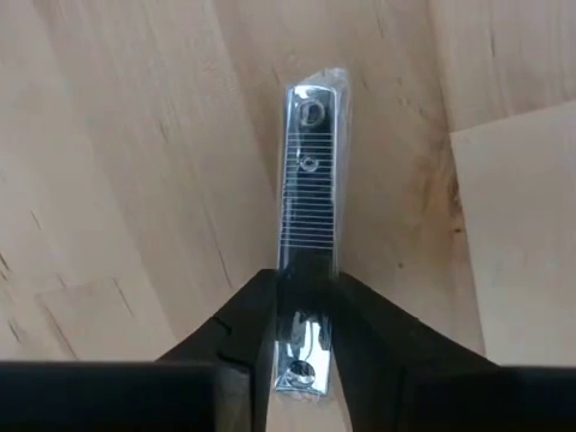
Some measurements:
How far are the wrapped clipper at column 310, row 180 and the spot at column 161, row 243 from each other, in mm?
Roughly 49mm.
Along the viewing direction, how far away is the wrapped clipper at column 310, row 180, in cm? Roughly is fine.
Roughly 10cm.
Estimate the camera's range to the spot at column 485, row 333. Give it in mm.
Roughly 108mm.
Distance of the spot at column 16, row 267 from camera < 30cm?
Yes.
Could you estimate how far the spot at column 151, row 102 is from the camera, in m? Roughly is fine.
Roughly 0.10m.
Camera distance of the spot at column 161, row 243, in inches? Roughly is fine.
Roughly 5in.
